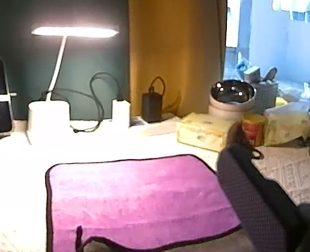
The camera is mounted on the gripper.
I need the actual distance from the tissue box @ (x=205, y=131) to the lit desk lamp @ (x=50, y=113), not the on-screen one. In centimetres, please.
34.3 cm.
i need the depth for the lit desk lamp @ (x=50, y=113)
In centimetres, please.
61.7 cm.
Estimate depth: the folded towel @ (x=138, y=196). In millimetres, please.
461 mm.
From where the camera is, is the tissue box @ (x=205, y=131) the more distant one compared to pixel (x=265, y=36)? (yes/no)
No.
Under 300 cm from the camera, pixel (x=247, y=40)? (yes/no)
Yes.
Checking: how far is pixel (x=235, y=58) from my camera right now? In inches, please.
100.9 in.
